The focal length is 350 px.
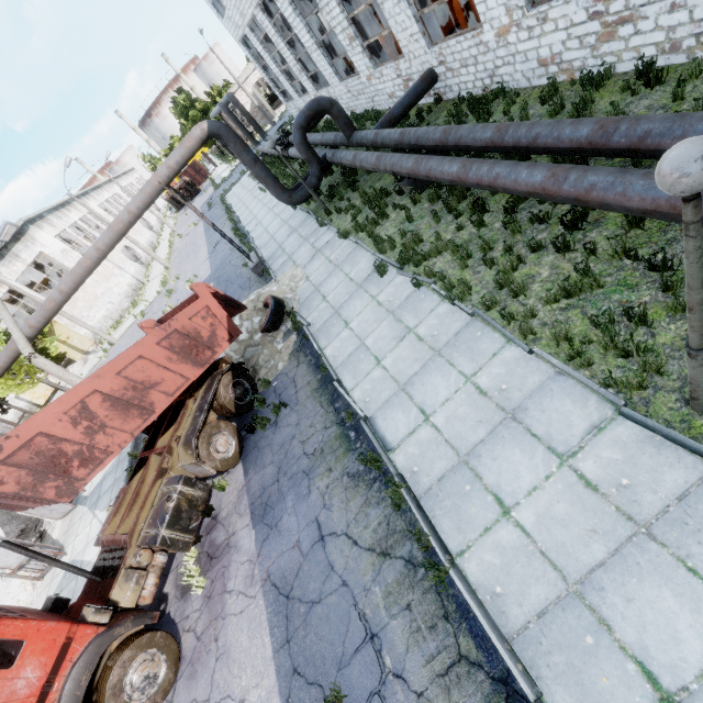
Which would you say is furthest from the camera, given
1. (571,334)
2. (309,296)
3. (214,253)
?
(214,253)

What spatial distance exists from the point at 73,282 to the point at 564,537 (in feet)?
55.0

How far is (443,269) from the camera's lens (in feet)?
27.2

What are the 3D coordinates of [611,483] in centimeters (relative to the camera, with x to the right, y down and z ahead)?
(312, 159, 421)

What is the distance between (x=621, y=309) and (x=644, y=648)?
413 cm

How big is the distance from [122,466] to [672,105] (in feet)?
63.6

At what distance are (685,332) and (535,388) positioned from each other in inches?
75.4

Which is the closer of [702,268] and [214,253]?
[702,268]

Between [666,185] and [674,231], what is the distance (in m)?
4.51

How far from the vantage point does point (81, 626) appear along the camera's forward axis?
19.0 feet

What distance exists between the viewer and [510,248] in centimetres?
717

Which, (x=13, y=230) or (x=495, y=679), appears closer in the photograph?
(x=495, y=679)

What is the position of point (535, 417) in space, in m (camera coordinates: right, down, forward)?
(2.68, 0.97, 5.12)

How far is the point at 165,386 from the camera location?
8023 millimetres

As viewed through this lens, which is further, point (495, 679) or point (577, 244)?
point (577, 244)

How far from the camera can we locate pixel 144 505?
7.69 m

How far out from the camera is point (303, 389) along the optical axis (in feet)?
30.2

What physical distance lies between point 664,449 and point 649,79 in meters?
7.76

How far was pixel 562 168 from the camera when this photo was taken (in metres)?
5.73

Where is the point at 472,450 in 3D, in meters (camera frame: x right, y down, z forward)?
(1.90, 1.55, 5.49)

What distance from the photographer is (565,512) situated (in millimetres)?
4344

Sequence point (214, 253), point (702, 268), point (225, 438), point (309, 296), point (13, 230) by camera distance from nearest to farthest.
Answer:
1. point (702, 268)
2. point (225, 438)
3. point (309, 296)
4. point (13, 230)
5. point (214, 253)

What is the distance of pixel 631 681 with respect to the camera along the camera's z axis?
333 centimetres
